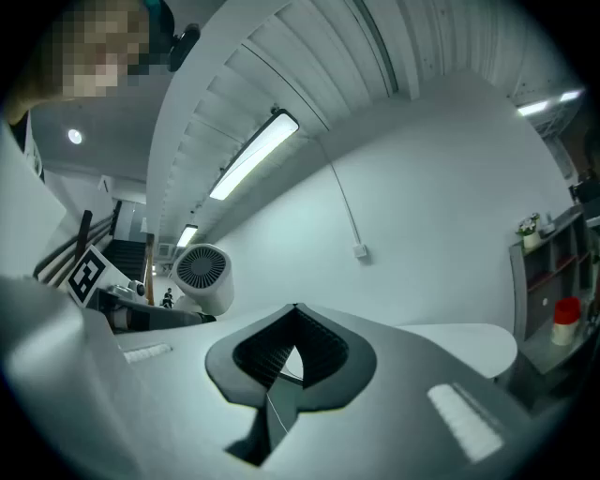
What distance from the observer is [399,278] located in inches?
31.04

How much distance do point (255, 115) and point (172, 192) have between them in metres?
1.614

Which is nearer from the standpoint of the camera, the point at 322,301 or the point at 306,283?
the point at 322,301

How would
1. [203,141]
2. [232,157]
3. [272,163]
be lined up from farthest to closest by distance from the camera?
1. [272,163]
2. [232,157]
3. [203,141]

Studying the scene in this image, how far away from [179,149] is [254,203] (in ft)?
3.709

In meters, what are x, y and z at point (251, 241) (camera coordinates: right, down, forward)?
(-0.657, 0.039, 1.869)

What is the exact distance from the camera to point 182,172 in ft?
4.377

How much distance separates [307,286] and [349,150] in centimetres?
124.9

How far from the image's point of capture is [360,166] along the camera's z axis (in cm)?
99.5

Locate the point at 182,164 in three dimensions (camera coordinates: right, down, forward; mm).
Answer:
(-1350, -851, 1237)

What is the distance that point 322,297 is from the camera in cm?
113.1

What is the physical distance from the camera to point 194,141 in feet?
3.412

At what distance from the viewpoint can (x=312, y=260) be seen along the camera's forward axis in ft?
4.026

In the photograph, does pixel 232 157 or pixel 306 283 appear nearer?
pixel 306 283

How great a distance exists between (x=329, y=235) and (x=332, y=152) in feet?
2.523

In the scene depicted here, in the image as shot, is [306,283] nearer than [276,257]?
Yes

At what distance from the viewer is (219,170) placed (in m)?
1.505

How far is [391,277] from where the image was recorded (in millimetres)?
823

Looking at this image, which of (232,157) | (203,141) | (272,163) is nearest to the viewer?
(203,141)

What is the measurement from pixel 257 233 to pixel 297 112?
142.2 centimetres

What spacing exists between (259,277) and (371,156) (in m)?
1.734

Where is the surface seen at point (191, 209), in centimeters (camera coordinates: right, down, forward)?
(-189.6, -50.9, 210.4)

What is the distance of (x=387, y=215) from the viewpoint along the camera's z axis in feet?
2.838
